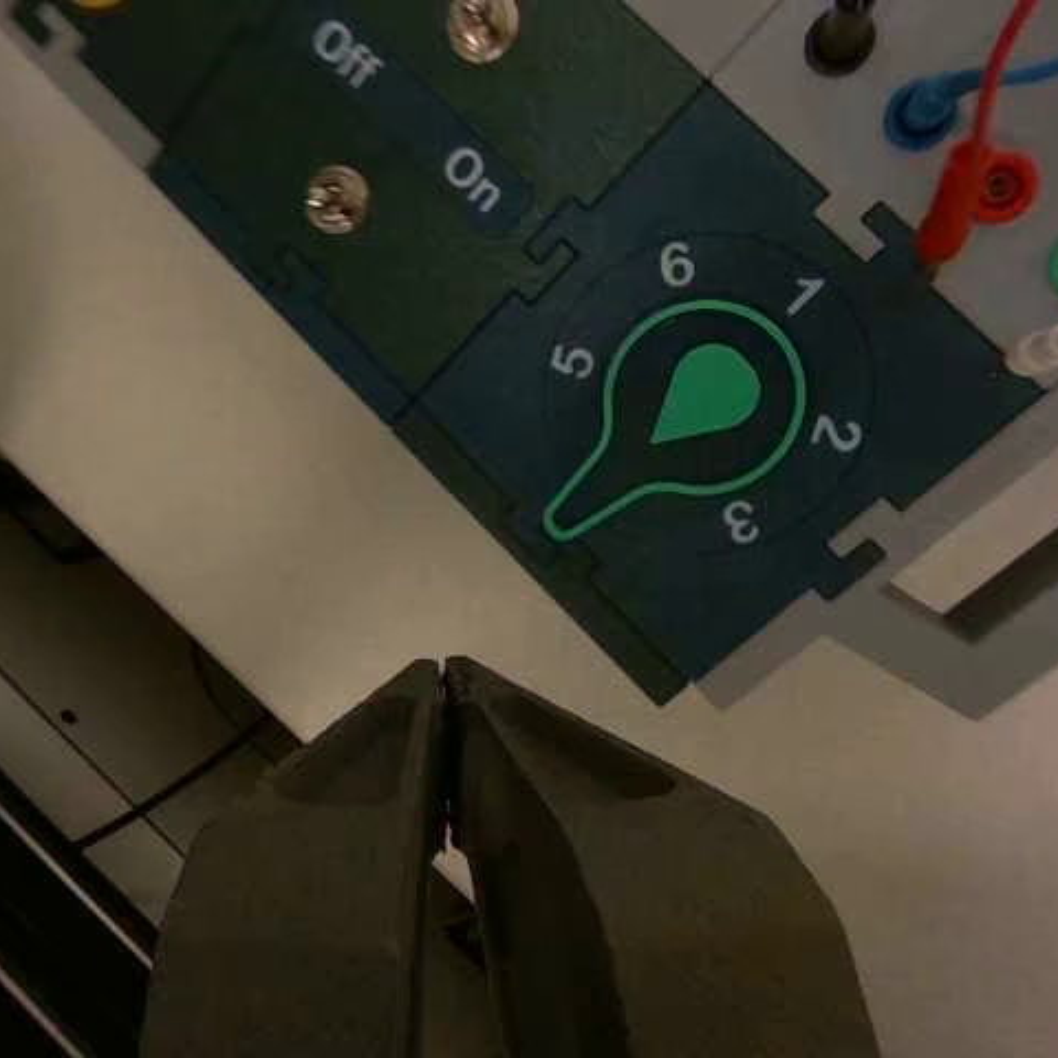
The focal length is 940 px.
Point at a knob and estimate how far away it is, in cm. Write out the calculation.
Pixel: (697, 406)
Edges: (639, 325), (687, 494)
Apparent size = √((687 − 639)² + (494 − 325)²) = 176 px
Actual size ≈ 3.9 cm
Depth = focal length × actual size ÷ apparent size = 940 × 3.9 ÷ 176 = 20.8 cm
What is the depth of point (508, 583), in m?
0.331
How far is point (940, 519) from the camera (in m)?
0.207
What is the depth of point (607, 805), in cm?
8.6
